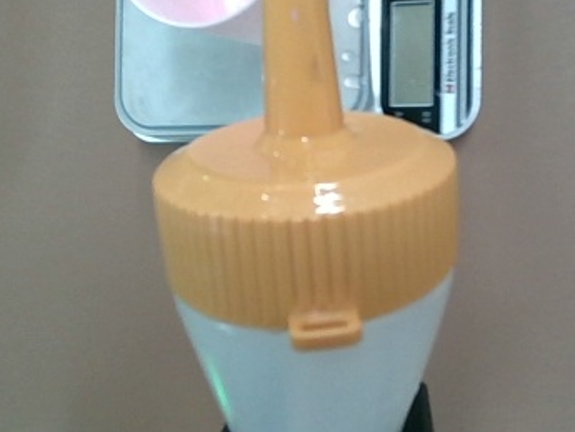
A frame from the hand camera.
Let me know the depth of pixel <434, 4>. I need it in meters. 0.320m.
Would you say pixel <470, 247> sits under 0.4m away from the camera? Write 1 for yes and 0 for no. 1
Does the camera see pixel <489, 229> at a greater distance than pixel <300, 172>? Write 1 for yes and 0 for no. 1
